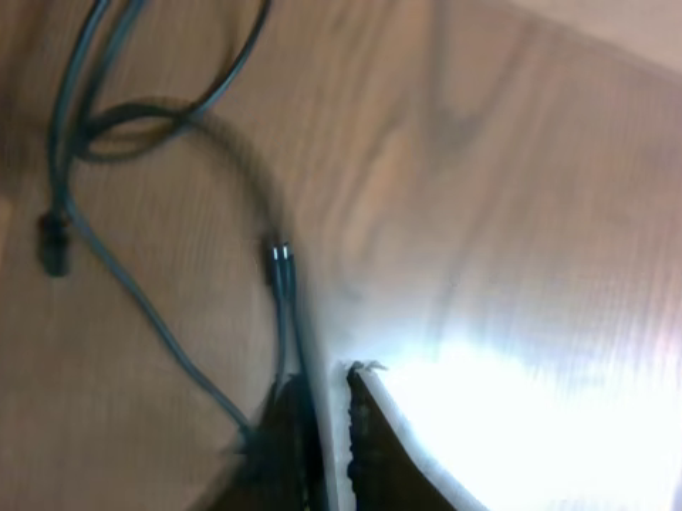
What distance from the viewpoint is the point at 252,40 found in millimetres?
236

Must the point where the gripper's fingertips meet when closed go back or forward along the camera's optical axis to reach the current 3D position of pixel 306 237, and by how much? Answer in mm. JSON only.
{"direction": "forward", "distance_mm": 154}

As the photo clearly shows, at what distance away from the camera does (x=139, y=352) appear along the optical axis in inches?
8.94

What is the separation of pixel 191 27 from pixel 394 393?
0.225 m

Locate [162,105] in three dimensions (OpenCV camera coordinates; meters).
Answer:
(-0.089, -0.075, 0.225)

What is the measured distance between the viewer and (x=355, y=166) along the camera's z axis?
0.254 m

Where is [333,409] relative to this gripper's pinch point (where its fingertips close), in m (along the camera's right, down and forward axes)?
(0.002, 0.051, 0.161)

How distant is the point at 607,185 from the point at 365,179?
0.161 metres

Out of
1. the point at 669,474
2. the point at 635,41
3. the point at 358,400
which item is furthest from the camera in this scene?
the point at 669,474

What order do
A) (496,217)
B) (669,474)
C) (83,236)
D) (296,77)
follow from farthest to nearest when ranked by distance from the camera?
(669,474), (496,217), (296,77), (83,236)

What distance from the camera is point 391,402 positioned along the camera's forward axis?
0.265 metres

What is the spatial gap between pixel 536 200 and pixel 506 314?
7.1 cm

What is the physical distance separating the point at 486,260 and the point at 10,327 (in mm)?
256

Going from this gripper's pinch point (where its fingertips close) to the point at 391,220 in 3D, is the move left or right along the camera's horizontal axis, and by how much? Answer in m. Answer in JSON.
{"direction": "right", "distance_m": 0.034}

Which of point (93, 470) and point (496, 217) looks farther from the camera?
point (496, 217)

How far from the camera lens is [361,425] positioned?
74mm

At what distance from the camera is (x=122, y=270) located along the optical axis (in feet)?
0.732

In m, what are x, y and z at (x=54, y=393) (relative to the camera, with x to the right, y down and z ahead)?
(-0.140, 0.068, 0.217)

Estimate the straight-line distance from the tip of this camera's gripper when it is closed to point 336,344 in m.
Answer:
0.161

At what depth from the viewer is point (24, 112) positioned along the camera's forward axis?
20.8 centimetres

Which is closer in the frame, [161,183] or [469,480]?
[161,183]

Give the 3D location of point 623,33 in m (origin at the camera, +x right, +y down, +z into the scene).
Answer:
(0.176, -0.139, 0.297)

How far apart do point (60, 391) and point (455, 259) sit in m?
0.221

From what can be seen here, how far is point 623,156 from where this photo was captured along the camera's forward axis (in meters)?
0.303

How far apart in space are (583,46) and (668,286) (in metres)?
0.166

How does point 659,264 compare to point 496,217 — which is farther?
point 659,264

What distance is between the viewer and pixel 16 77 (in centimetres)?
20.7
